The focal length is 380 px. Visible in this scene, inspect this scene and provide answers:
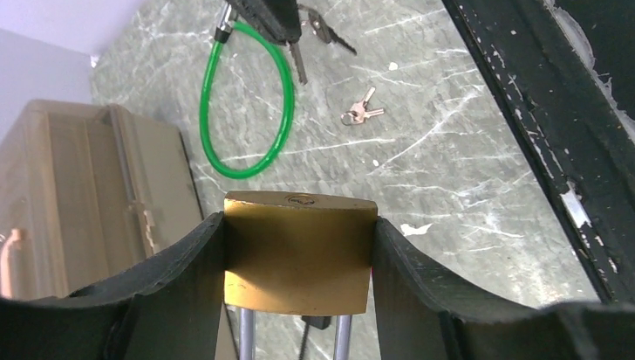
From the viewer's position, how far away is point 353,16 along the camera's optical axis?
445mm

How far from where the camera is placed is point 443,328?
61 mm

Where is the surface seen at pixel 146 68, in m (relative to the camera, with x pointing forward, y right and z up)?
(0.711, -0.324, 0.210)

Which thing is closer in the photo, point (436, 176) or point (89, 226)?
point (436, 176)

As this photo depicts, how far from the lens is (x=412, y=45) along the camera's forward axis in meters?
0.400

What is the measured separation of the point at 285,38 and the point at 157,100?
591 millimetres

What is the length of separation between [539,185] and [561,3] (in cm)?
15.7

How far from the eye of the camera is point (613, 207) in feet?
0.954

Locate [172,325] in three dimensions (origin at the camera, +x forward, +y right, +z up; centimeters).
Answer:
(8.2, -3.2, -3.2)

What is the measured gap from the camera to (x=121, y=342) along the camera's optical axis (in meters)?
0.061

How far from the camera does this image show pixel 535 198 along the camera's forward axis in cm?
32.3

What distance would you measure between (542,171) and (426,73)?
148 millimetres

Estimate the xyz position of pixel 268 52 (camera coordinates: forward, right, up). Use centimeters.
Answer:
(52.5, -6.8, 17.7)

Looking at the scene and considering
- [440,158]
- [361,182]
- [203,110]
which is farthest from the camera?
[203,110]

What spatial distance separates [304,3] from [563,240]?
0.400 meters

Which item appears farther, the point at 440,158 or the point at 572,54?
the point at 440,158

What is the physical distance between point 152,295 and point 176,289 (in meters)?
0.011

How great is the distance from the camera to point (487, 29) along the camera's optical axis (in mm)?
355

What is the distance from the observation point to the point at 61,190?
44.3cm

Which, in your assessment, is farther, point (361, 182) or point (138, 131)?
point (138, 131)

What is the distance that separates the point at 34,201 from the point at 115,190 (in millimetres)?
87

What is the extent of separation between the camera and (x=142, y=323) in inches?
2.68

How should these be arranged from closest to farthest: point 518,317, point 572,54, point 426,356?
point 518,317 < point 426,356 < point 572,54
